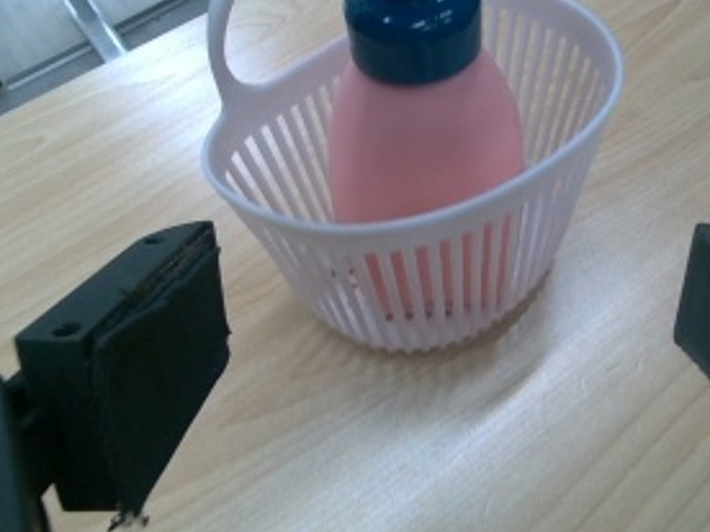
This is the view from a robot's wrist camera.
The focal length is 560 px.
camera-to-point at (706, 397) distance (centimetres): 20
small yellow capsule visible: NO.
camera depth of the point at (351, 194) (centimetres): 18
